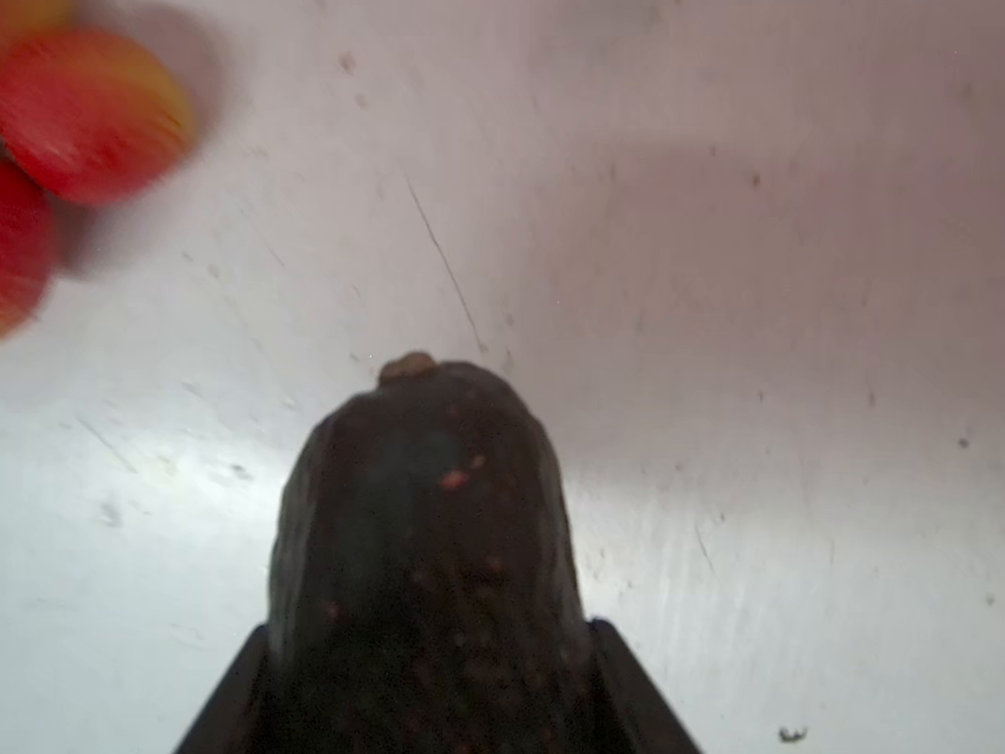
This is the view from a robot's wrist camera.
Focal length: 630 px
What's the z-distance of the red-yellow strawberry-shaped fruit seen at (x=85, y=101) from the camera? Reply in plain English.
The red-yellow strawberry-shaped fruit seen at (x=85, y=101) appears at a camera distance of 129 millimetres.

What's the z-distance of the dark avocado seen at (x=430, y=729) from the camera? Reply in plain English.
The dark avocado seen at (x=430, y=729) appears at a camera distance of 64 millimetres.

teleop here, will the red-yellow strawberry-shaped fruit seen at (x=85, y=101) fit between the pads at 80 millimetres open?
yep

